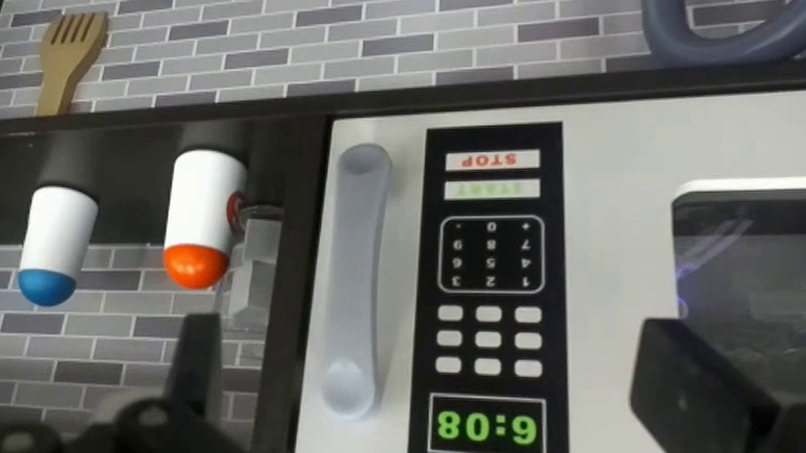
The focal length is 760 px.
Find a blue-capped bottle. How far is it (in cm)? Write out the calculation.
Pixel: (58, 232)
Edge pixels: (42, 306), (68, 187)
Apparent size = √((68 − 42)² + (306 − 187)²) = 122 px
Actual size ≈ 6.1 cm
Depth = focal length × actual size / apparent size = 760 × 6.1 / 122 = 38.0 cm
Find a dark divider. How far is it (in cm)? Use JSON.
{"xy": [301, 288], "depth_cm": 27.4}
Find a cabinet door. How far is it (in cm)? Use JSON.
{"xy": [619, 238], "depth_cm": 25.0}
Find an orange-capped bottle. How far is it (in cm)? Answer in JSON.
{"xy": [201, 201], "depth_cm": 32.7}
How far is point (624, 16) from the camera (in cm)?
41.5
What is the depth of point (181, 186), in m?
0.333
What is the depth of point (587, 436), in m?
0.231
